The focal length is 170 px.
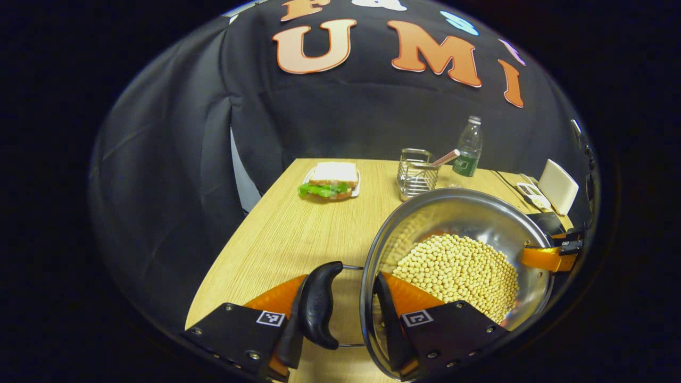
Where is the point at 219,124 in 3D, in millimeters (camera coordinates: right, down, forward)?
(-468, -309, 489)

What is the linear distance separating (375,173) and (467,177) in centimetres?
25.0

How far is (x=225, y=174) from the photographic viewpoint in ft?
1.94

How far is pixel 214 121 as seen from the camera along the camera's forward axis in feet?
1.50

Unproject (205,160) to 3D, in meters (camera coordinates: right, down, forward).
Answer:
(-0.506, -0.143, 0.480)

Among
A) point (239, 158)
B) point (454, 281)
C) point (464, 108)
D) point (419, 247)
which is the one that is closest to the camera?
point (454, 281)

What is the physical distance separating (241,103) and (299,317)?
0.75m

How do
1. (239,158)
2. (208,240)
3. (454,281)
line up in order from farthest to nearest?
(239,158)
(208,240)
(454,281)

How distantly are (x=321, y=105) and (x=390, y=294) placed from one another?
63.4 cm

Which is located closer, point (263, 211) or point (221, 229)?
point (263, 211)

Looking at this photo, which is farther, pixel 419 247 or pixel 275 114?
pixel 275 114

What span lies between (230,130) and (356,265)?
725 mm

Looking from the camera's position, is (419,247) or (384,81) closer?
(419,247)

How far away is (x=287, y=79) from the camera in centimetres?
47.7

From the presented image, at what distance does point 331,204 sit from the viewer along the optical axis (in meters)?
0.35

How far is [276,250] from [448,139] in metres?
0.67

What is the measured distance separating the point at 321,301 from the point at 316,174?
0.970ft

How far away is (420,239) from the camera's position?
194 mm

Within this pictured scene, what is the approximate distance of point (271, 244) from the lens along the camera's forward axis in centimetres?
25.6

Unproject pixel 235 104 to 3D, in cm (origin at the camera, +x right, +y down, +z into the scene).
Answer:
(-41.4, -40.8, 49.4)

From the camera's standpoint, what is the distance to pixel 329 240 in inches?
10.42

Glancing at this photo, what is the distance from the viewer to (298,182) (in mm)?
429

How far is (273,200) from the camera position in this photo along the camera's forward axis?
0.36 meters
